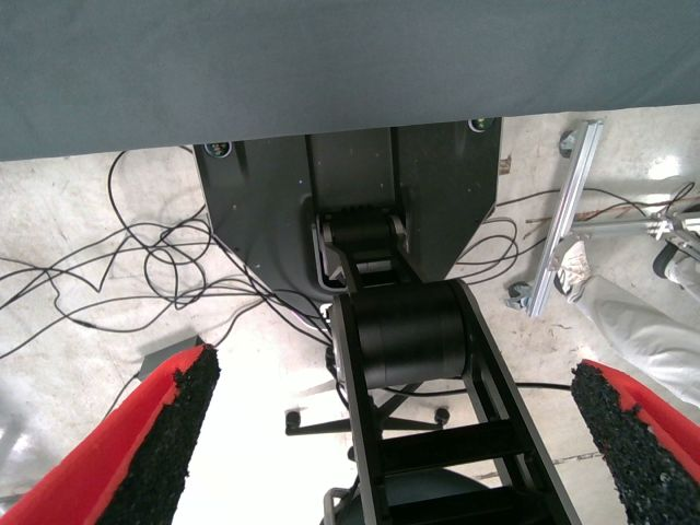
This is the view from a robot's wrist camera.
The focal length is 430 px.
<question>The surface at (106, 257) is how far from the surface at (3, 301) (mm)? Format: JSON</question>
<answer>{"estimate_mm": 342}</answer>
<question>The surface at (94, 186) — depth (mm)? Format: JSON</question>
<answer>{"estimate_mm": 1068}</answer>
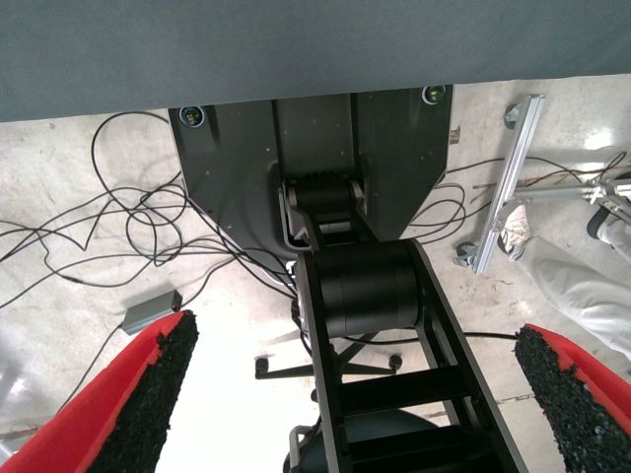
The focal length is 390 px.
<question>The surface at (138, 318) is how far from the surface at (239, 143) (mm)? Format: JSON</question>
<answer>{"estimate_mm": 849}</answer>
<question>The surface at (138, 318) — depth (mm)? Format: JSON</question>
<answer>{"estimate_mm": 1346}</answer>
